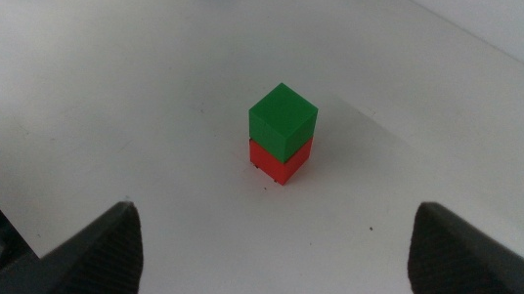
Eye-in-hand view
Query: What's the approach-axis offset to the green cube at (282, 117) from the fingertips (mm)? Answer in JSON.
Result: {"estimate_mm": 298}
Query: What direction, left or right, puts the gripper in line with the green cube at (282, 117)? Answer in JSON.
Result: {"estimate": "right"}
